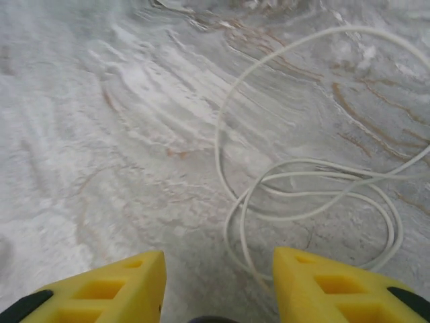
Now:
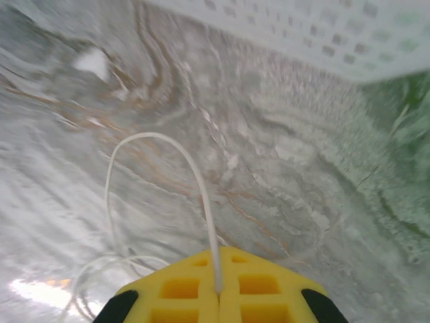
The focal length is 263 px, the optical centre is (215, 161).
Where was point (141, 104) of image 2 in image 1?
[270, 10]
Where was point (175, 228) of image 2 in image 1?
[303, 111]
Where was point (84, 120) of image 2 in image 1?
[217, 23]
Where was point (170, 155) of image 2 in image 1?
[299, 47]
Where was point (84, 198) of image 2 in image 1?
[210, 82]
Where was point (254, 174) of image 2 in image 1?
[396, 63]
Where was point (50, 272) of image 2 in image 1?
[169, 145]
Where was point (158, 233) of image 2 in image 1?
[285, 114]
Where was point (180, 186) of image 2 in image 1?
[310, 73]
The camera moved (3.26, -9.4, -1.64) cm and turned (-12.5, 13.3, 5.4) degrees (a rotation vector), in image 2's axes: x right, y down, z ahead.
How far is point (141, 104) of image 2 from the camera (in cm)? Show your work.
In image 1: (270, 10)
Lens distortion: small
Corrected for the turn = (270, 10) rotated by (12.5, -13.3, -5.4) degrees = (192, -78)
Shift in y = -78 - 104 = -182 px
Pixels from centre = -78 - 161 = -239 px
Depth = (focal length * move down - pixels from centre * move ahead) / shift = (263 * (-9.4) - (-239) * (-1.64)) / (-182) = (-2472.2 - 391.96) / (-182) = -2864.16 / (-182) = 15.7 cm
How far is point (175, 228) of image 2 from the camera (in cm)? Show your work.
In image 1: (303, 111)
Lens distortion: small
Corrected for the turn = (303, 111) rotated by (12.5, -13.3, -5.4) degrees = (235, 46)
Shift in y = 46 - 228 = -182 px
Pixels from centre = 46 - 161 = -115 px
Depth = (focal length * move down - pixels from centre * move ahead) / shift = (263 * (-9.4) - (-115) * (-1.64)) / (-182) = (-2472.2 - 188.6) / (-182) = -2660.8 / (-182) = 14.6 cm
